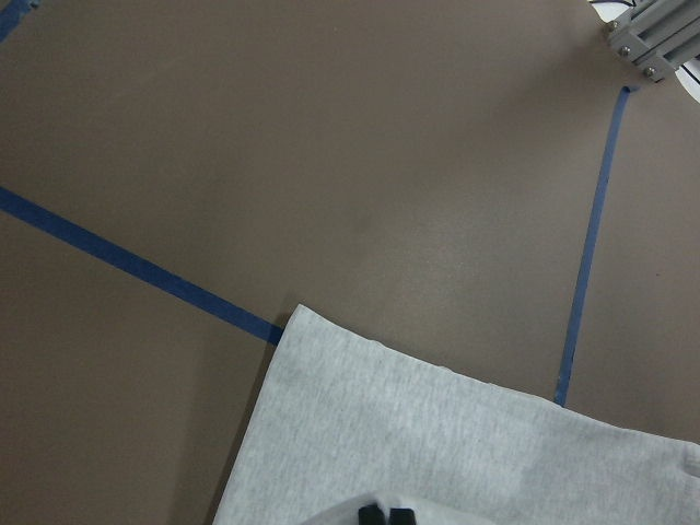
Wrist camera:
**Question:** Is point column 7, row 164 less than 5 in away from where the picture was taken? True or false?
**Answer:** false

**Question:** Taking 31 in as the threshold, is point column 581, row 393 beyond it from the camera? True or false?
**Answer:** false

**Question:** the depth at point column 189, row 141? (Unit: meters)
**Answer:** about 0.292 m

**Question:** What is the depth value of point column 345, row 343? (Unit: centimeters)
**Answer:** about 29.7 cm

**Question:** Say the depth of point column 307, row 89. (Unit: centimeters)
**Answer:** about 33.2 cm

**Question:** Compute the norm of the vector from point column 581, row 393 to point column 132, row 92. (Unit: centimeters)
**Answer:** about 34.8 cm

